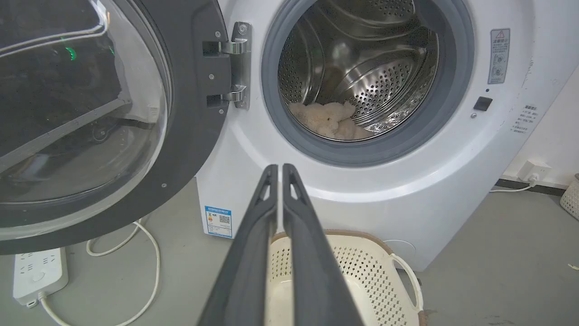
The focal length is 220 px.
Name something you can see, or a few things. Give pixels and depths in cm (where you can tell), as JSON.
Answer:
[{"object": "plush", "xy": [330, 124], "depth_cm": 57.7}, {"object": "white power strip", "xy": [38, 271]}]

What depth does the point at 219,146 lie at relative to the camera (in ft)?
1.45

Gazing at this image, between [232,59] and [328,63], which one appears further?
[328,63]

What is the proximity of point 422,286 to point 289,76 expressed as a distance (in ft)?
2.42

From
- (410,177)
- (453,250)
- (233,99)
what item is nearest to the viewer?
(233,99)

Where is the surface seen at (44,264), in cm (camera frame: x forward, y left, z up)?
(48.5, 57.4, -25.2)

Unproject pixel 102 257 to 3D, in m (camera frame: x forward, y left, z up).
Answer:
(0.553, 0.479, -0.259)

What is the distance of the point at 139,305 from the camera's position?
0.47m

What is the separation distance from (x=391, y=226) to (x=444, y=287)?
28.6 cm

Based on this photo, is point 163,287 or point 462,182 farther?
point 163,287

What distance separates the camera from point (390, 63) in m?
0.71

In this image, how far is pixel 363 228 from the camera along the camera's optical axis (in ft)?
1.68

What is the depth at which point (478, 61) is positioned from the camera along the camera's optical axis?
12.69 inches

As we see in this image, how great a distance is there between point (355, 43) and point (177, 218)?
777mm

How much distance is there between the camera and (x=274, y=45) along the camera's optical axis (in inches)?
13.71

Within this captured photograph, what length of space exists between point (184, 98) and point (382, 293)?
55.9 centimetres

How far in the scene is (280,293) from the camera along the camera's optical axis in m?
0.52

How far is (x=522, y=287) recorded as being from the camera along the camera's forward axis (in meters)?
0.59
